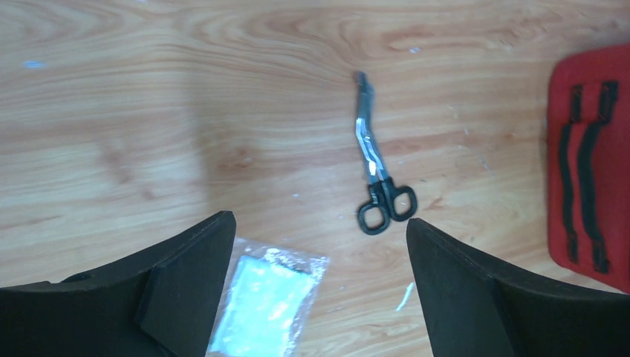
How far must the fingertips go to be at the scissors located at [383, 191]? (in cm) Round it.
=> 16 cm
